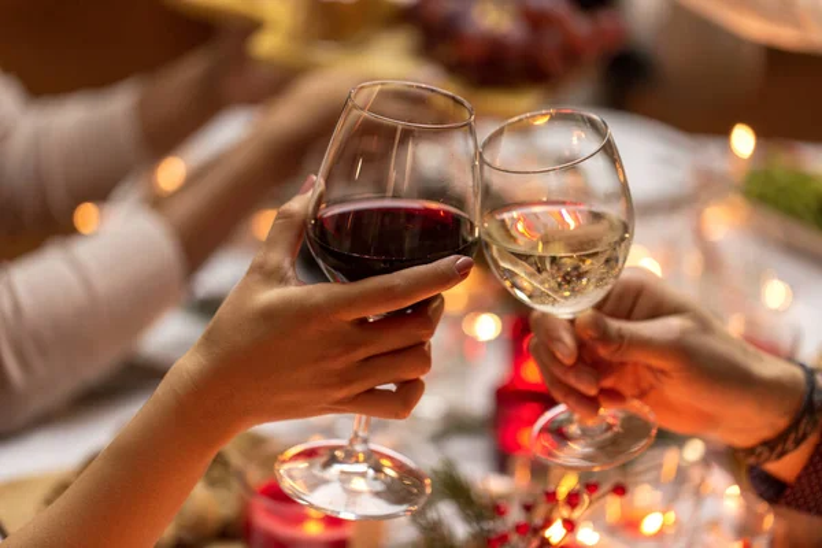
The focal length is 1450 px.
The wine glass rim at pixel column 545, row 114 appears at a camera distance of 734 millimeters.
Relative to the camera, the white wine at pixel column 555, row 254 sits at a depth of 713 millimeters.
The distance separating point column 188, row 395 and the white wine at pixel column 555, row 254 is roughly 191 millimeters.
